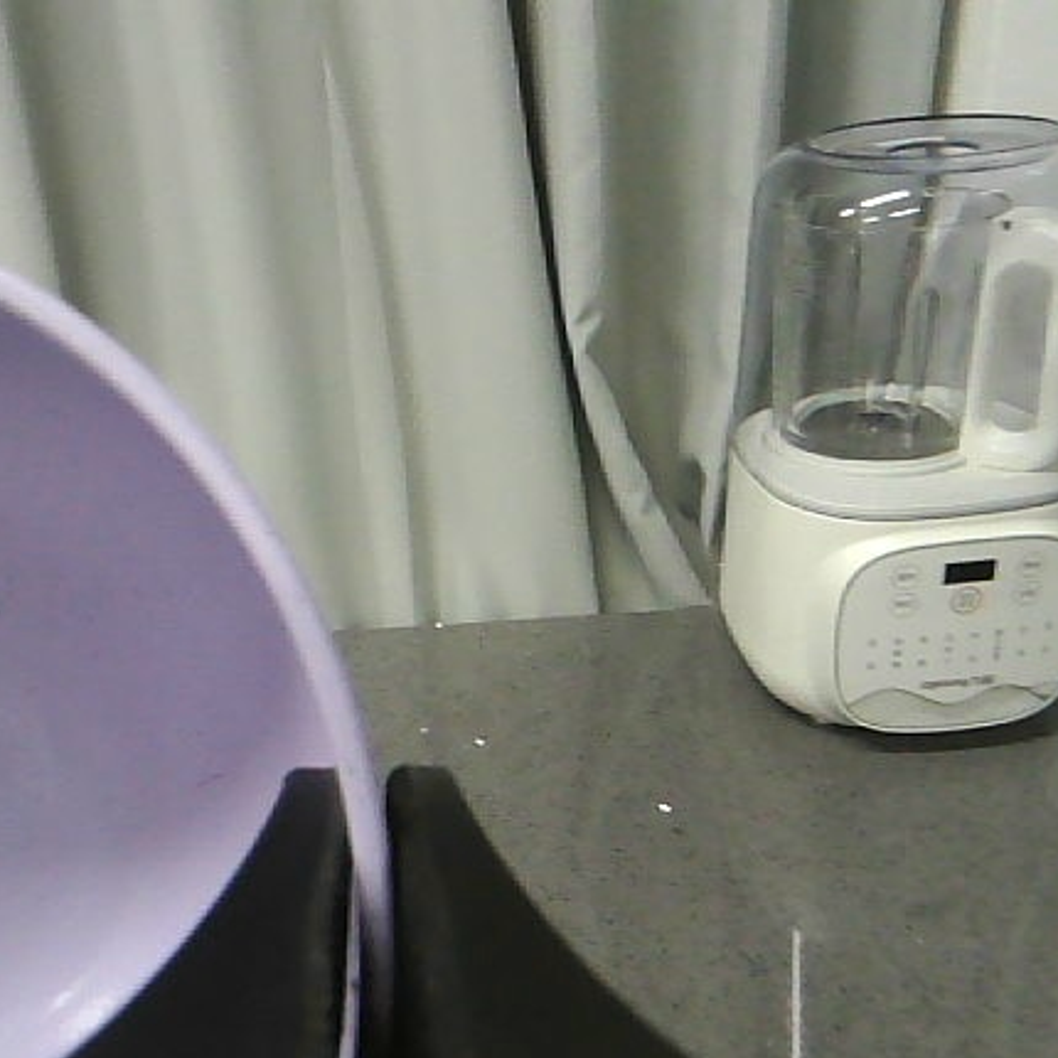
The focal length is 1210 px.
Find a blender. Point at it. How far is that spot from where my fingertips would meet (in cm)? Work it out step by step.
Where the fingertips would meet: pixel (371, 854), depth ≈ 12.0 cm
Blender: pixel (916, 490), depth ≈ 71.5 cm
Forward = object depth - fingertip depth = 71.5 - 12.0 = 59.5 cm
Right of the fingertips ≈ 32.0 cm
Down from the fingertips ≈ -6.6 cm
Straight-line distance = √(forward² + right² + down²) = √(59.5² + 32.0² + (-6.6)²) = 67.9 cm
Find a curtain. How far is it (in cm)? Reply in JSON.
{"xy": [326, 296], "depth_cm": 87.7}
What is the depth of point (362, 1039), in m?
0.105
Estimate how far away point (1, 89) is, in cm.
80.4
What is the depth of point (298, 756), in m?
0.146
